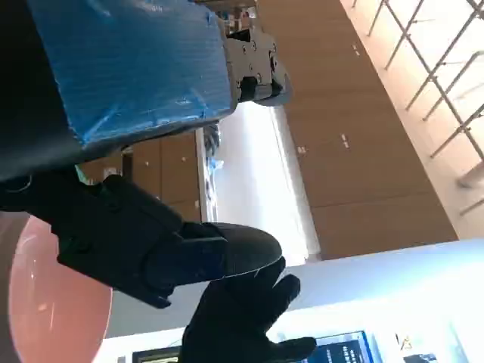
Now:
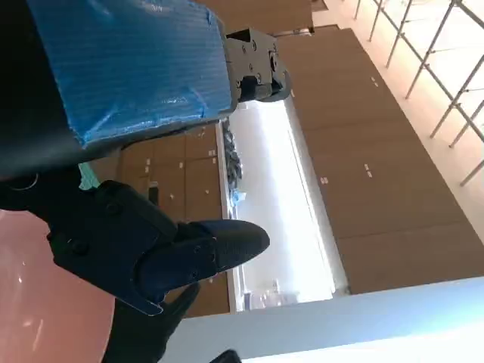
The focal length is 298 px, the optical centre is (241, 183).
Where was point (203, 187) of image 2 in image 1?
[180, 155]
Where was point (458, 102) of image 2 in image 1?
[435, 75]
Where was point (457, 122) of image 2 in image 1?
[433, 96]
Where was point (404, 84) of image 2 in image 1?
[385, 54]
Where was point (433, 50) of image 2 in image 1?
[415, 20]
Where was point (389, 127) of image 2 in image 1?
[368, 98]
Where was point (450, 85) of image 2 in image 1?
[428, 57]
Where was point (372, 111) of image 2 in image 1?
[352, 81]
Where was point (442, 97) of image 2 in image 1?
[420, 69]
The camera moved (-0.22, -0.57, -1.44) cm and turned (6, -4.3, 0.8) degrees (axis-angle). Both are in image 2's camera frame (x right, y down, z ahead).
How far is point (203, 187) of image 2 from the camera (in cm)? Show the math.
Match in image 1: (180, 155)
Lens distortion: small
Without the rotation = (180, 155) rotated by (-6, 4.3, -0.8) degrees = (203, 187)
Disparity in x = 203 - 203 = 0 px, too small to triangulate
Depth by eye ~ 196.3 cm
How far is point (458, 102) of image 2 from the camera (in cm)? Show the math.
Match in image 1: (435, 75)
Lens distortion: small
Without the rotation = (435, 75) rotated by (-6, 4.3, -0.8) degrees = (460, 102)
Disparity in x = 460 - 458 = 2 px, too small to triangulate
Depth by eye ~ 255.2 cm
